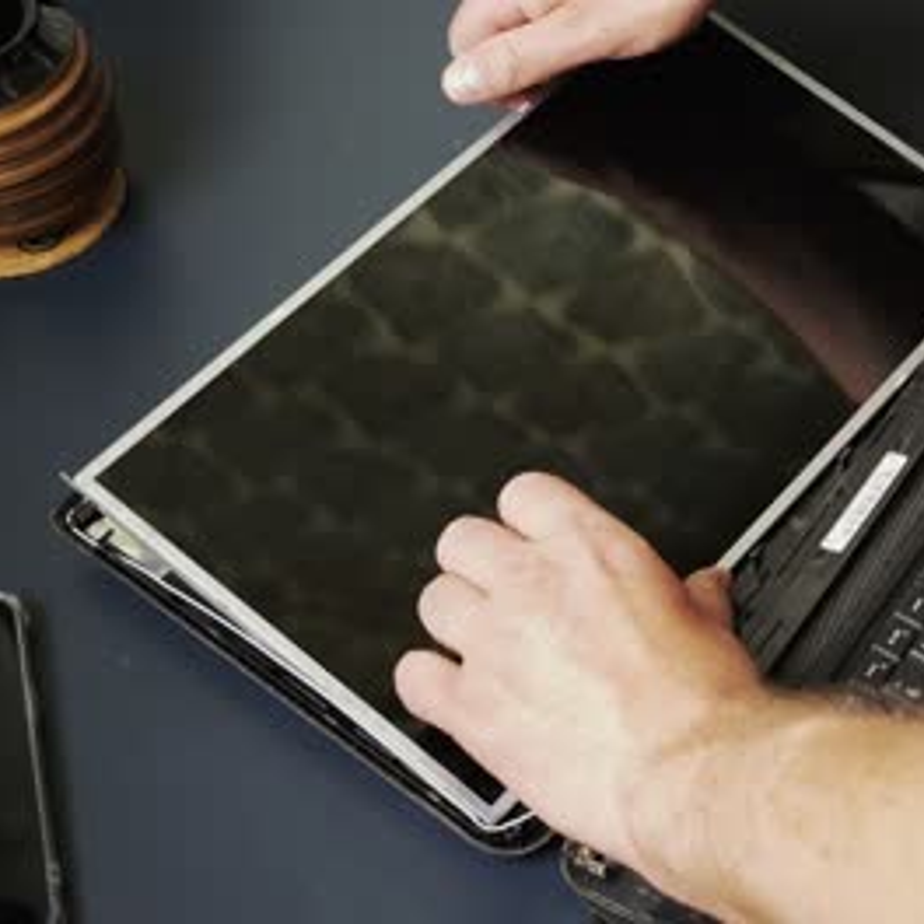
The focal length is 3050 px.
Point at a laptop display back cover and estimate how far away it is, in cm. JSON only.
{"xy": [607, 393], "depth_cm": 134.6}
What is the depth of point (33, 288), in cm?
140.6
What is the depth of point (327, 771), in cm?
127.6
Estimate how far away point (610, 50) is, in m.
1.444
